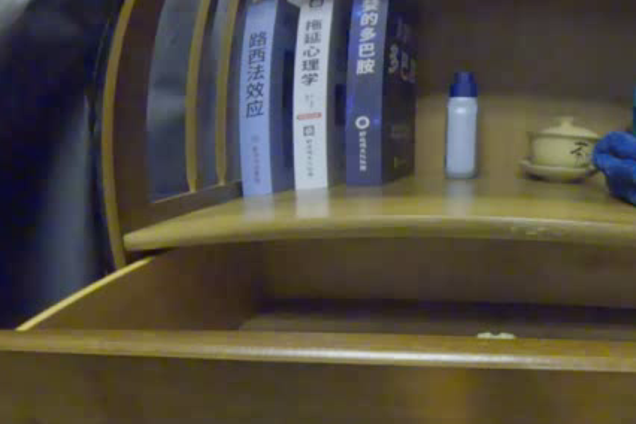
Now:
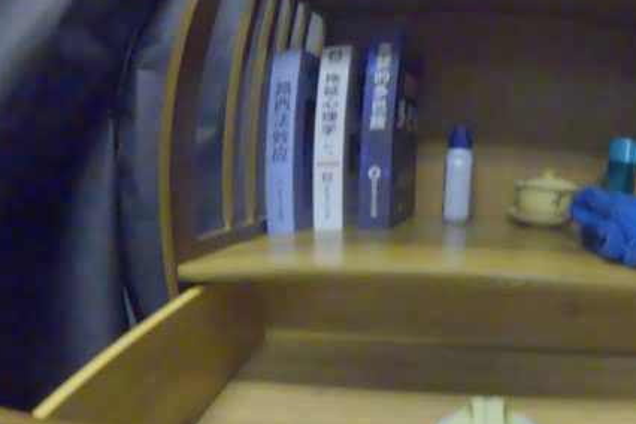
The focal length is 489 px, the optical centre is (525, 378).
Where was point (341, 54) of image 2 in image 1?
[323, 0]
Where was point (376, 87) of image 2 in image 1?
[364, 30]
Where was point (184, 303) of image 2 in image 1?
[137, 268]
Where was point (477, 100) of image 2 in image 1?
[481, 53]
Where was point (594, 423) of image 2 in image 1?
hidden
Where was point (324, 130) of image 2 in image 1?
[305, 80]
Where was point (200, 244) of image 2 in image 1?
[157, 208]
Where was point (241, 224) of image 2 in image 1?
[209, 188]
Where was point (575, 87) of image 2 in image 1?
[591, 34]
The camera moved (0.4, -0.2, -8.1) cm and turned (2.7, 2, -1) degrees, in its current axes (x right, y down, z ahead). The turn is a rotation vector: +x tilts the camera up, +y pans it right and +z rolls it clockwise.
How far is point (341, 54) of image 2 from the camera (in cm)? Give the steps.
In image 1: (323, 0)
Lens distortion: too large to triangulate
Depth by eye ~ 38.3 cm
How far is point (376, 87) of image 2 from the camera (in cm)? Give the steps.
In image 1: (364, 30)
Lens distortion: too large to triangulate
Depth by eye ~ 40.9 cm
